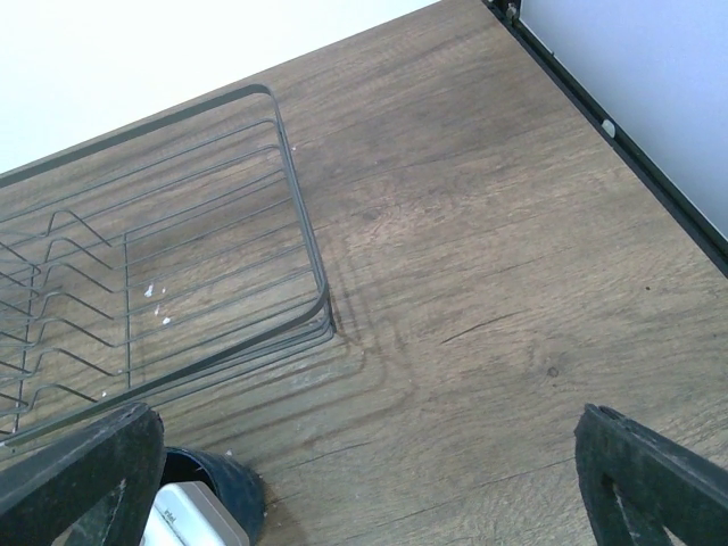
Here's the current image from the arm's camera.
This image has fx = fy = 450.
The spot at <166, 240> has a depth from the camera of 493 millimetres.
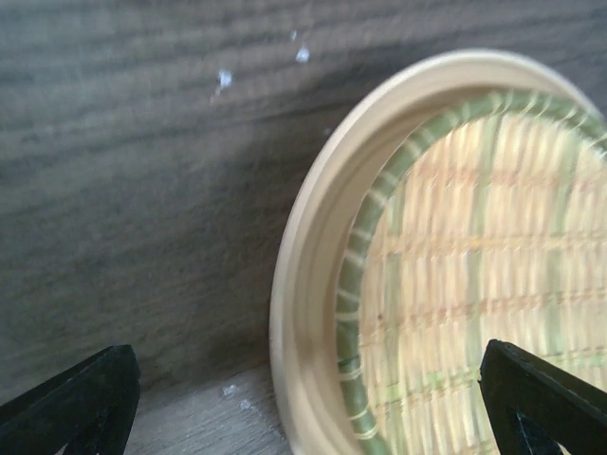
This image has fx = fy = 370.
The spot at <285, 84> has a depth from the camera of 140 millimetres.
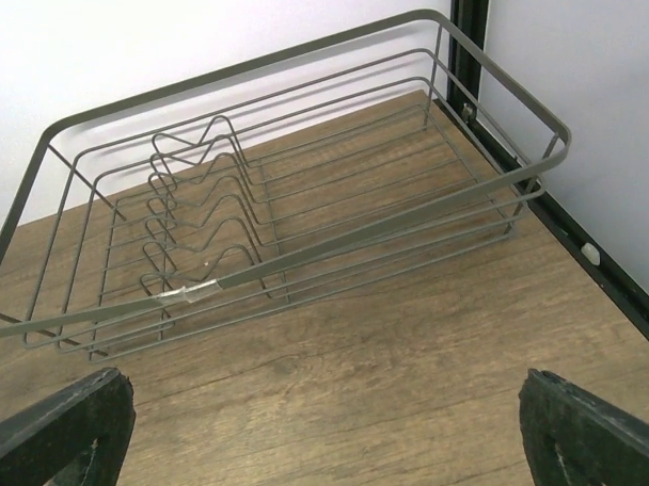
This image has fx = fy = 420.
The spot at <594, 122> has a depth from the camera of 355 millimetres.
